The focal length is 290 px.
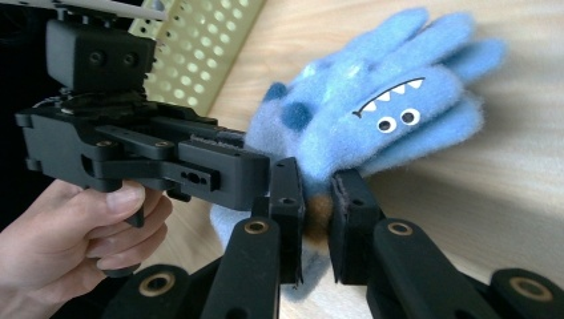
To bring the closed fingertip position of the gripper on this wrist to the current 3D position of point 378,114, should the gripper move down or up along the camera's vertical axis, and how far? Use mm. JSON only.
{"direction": "up", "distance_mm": 20}

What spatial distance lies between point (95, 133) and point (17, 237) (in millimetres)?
77

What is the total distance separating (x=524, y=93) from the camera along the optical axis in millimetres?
110

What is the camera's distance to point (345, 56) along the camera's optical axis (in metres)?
0.105

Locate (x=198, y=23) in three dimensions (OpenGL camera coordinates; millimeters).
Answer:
(-81, 134, -283)

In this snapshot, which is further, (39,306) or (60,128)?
(39,306)

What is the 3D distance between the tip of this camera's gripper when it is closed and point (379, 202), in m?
0.047

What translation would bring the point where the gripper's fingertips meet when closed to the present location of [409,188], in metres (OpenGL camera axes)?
(0.048, -0.006, -0.017)

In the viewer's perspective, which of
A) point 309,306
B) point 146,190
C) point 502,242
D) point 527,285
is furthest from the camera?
point 146,190

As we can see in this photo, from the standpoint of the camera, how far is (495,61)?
8.5 cm

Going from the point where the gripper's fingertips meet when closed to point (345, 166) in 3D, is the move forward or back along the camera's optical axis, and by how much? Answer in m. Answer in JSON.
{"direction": "back", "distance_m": 0.023}

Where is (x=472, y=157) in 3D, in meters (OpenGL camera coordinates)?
(0.076, 0.001, -0.115)

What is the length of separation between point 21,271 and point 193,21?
0.237 m

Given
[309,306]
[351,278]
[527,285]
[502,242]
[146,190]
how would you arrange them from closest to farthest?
[527,285] → [351,278] → [502,242] → [309,306] → [146,190]

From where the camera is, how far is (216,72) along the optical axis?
308 millimetres

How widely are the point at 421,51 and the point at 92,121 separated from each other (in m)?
0.150

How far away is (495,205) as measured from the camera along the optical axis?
104 mm

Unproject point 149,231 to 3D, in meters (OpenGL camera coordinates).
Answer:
(-0.087, -0.048, -0.190)

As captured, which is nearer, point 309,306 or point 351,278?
point 351,278

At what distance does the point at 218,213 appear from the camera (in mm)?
133

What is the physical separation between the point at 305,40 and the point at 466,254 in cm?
19.1

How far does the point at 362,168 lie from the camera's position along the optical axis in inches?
3.62

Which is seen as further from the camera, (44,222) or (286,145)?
(44,222)

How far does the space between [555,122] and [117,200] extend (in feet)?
0.594

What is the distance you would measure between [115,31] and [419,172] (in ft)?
0.588

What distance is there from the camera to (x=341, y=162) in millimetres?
89

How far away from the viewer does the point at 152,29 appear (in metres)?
0.258
